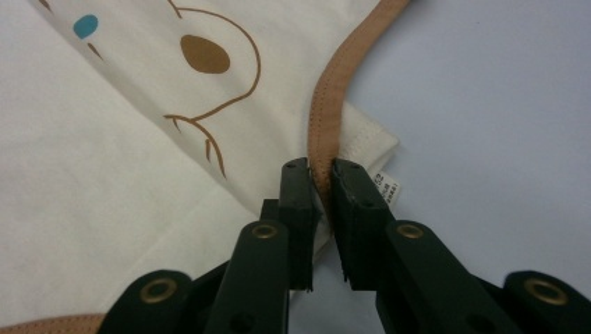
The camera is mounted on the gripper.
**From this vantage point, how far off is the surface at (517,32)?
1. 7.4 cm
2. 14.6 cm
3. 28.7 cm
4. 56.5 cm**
2.

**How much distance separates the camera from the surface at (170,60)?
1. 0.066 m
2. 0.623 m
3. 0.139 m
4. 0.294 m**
3.

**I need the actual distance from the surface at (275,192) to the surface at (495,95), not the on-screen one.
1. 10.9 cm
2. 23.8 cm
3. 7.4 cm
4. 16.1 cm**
1.

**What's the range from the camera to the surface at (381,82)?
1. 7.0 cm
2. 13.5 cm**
2.

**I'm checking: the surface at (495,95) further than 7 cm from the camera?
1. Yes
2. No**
1.

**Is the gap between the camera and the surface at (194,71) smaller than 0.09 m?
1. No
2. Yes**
1.

